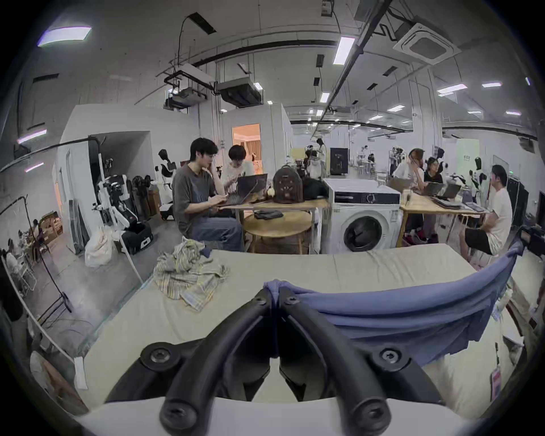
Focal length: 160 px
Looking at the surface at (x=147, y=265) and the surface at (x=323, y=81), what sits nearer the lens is the surface at (x=147, y=265).
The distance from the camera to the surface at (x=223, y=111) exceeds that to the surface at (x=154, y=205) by 160 centimeters.
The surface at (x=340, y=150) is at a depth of 666 centimeters.
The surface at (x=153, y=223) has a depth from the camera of 306 centimeters.
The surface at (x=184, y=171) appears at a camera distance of 120 centimeters.
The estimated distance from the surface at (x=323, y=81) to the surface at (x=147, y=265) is 858 centimeters.
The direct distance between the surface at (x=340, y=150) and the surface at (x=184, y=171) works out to 726 centimeters.
